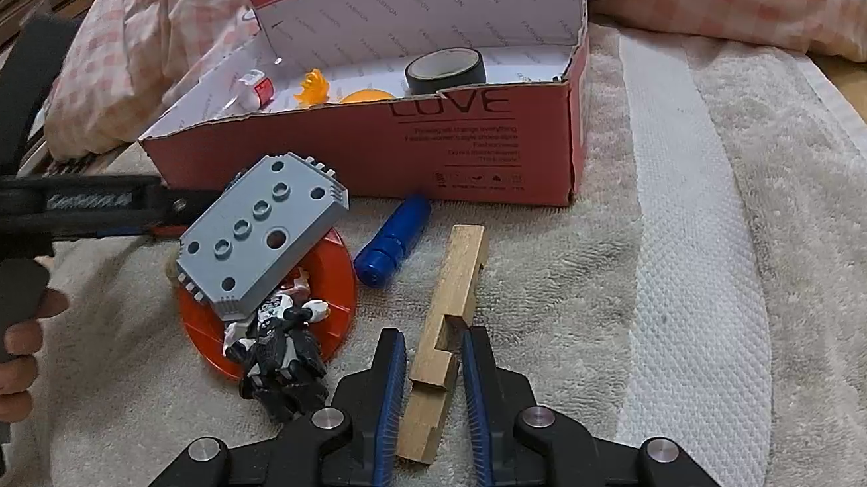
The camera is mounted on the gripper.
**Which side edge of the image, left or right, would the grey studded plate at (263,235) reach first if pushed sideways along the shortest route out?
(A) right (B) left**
(B) left

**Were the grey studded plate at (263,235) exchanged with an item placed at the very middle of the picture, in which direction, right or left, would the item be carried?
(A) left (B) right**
(A) left

